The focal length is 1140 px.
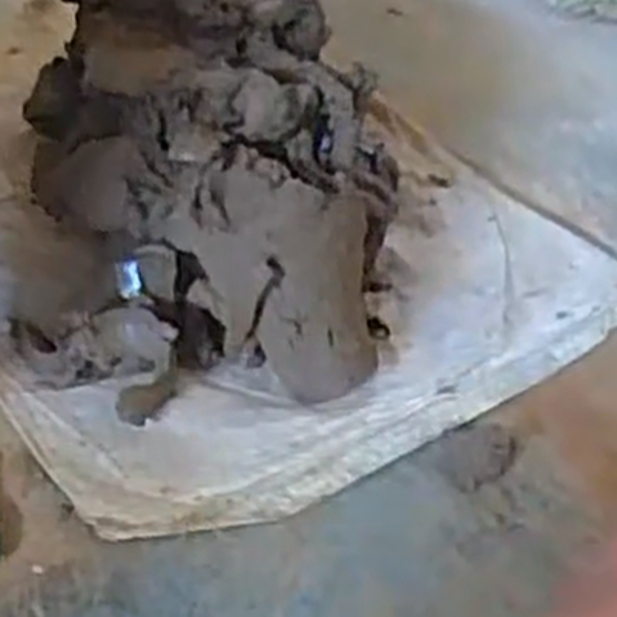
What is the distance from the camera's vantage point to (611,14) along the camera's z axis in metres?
1.184

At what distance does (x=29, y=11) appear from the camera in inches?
42.76

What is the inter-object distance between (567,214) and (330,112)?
0.273m

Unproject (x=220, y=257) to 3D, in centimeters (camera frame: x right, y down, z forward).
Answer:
(-5.4, -3.2, 70.5)

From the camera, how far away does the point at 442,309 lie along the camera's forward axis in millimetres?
791

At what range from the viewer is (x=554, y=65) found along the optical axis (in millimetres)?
1113

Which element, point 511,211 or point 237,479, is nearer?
point 237,479

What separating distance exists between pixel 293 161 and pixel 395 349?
0.459ft

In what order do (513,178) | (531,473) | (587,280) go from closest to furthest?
(531,473) < (587,280) < (513,178)

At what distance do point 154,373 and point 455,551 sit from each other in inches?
8.23

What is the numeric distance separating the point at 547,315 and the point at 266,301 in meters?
0.231

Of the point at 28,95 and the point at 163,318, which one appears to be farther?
the point at 28,95

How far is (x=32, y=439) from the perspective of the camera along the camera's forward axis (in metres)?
0.664

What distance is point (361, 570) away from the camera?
63.0 centimetres

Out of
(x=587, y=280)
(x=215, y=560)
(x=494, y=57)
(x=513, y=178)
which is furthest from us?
(x=494, y=57)

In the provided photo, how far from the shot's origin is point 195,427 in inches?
27.14

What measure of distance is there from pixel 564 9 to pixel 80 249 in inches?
24.33

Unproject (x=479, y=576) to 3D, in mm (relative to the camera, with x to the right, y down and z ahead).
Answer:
(93, 147, 632)

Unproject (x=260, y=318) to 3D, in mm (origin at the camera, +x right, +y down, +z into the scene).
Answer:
(-29, 6, 693)

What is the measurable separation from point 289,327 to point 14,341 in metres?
0.178

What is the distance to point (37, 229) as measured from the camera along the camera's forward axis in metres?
0.831

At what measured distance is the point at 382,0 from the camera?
1207mm

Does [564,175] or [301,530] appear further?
[564,175]
